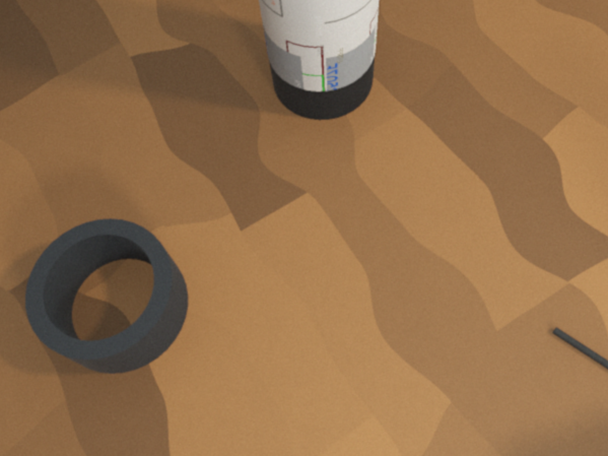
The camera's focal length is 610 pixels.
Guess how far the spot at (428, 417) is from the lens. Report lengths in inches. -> 16.2 inches
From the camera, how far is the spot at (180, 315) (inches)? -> 17.2 inches
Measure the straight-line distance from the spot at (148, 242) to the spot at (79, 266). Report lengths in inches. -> 2.6 inches
